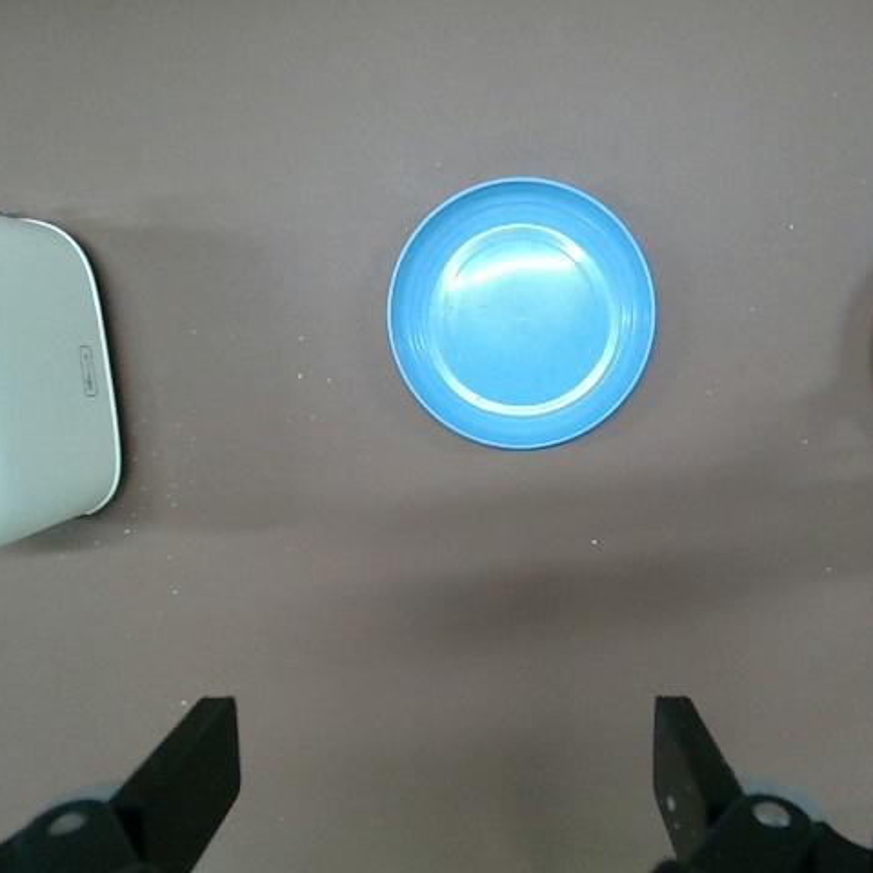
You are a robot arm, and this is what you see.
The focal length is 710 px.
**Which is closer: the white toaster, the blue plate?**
white toaster

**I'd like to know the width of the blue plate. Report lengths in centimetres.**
19.9

